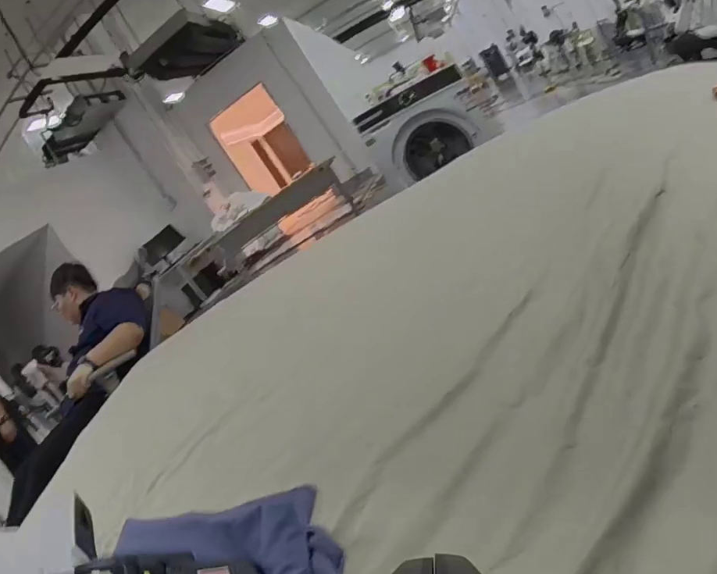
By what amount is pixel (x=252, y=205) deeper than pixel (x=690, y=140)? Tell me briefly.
Pixel (x=252, y=205) is 209 centimeters farther back.
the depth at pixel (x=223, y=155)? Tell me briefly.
Roughly 730 centimeters.
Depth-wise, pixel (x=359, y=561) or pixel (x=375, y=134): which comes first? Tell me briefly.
It looks like pixel (x=359, y=561) is nearer.
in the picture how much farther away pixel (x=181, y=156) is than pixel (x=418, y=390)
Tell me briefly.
Depth difference is 647 centimeters.
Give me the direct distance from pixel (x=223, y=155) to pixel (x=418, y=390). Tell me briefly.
It's about 771 centimeters.
